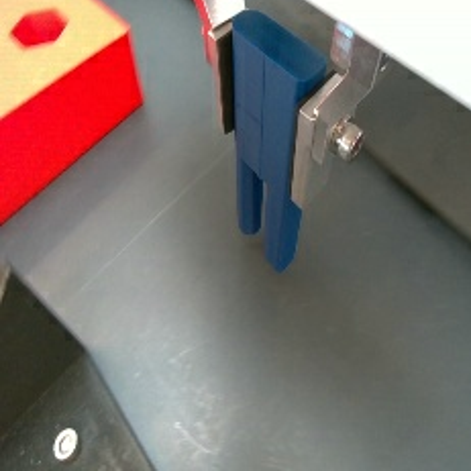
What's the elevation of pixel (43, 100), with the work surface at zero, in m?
0.044m.
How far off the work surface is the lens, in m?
0.181m.
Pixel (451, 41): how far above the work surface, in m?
0.148m.
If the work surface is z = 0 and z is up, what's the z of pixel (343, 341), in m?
0.000m.
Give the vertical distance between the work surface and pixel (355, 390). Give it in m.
0.000m.
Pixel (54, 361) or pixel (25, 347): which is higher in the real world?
Pixel (25, 347).
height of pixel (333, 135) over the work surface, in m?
0.104m.
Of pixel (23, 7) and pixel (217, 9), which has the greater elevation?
Pixel (217, 9).
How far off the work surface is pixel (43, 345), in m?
0.035m.
